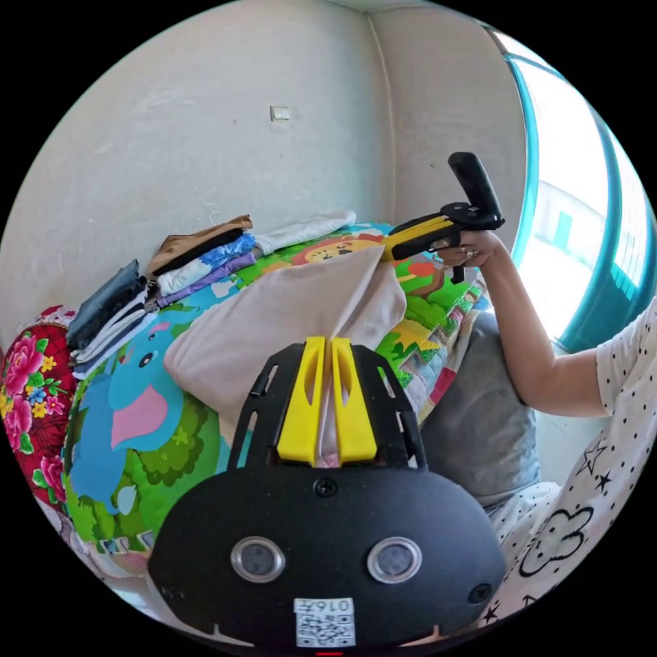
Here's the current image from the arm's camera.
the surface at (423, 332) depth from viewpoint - 11 inches
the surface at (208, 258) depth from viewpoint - 20 inches
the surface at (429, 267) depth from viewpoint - 17 inches
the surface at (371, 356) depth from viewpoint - 4 inches
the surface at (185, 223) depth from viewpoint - 25 inches
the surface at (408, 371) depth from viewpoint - 9 inches
